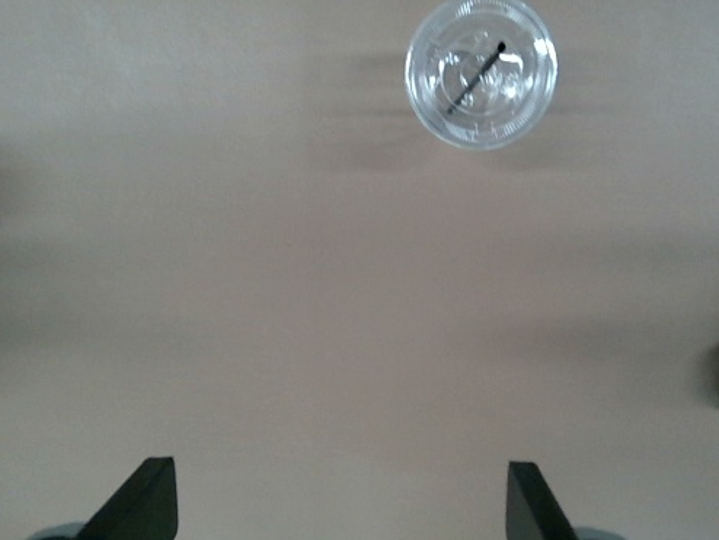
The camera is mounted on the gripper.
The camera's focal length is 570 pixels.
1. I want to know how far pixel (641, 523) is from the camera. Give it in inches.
23.1 inches
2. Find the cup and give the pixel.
(482, 72)
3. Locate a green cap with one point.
No green cap in view
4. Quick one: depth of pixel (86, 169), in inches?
21.6 inches
